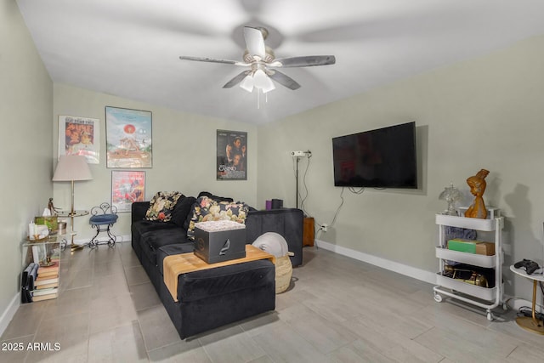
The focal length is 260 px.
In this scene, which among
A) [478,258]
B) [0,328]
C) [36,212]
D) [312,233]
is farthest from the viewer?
[312,233]

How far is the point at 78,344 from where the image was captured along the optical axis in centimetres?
185

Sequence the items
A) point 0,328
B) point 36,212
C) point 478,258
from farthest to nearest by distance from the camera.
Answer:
point 36,212
point 478,258
point 0,328

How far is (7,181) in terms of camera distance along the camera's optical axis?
2.09m

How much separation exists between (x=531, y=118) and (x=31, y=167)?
16.2 feet

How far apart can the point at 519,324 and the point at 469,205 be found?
107cm

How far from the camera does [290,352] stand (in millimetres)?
1776

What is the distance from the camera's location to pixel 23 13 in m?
2.40

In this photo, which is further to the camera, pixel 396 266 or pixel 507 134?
pixel 396 266

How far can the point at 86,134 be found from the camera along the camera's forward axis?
4418 mm

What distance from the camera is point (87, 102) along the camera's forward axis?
442 centimetres

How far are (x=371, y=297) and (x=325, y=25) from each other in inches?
101

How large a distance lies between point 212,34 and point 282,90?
163 cm

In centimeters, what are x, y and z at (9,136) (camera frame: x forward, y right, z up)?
(214, -214, 37)

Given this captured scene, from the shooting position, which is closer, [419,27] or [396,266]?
[419,27]

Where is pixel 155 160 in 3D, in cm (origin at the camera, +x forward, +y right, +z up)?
(498, -220, 40)

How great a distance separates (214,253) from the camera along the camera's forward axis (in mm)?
2053

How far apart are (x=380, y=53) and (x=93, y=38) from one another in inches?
116

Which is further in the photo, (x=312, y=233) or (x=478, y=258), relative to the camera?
(x=312, y=233)

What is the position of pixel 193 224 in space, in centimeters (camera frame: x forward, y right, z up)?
(306, -91, -49)

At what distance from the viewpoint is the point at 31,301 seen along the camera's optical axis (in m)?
2.44

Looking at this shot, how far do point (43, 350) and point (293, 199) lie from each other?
3.86 metres

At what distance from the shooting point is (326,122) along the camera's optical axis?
4250 mm
